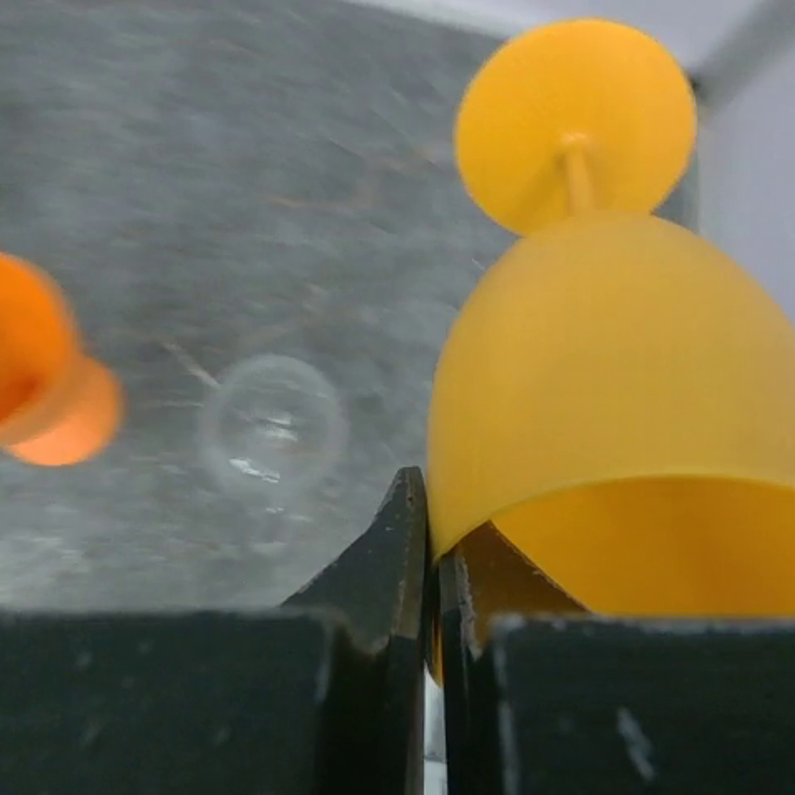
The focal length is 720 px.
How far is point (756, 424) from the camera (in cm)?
9.3
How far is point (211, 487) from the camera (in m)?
0.47
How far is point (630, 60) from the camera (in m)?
0.21
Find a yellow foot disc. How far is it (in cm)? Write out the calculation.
Position in the image: (583, 83)
Endpoints: (456, 144), (693, 100)
Apparent size = √((693 - 456)² + (144 - 100)²) = 241 px
True size ≈ 7.2 cm
Distance = focal length × true size / apparent size = 720 × 7.2 / 241 = 21.5 cm
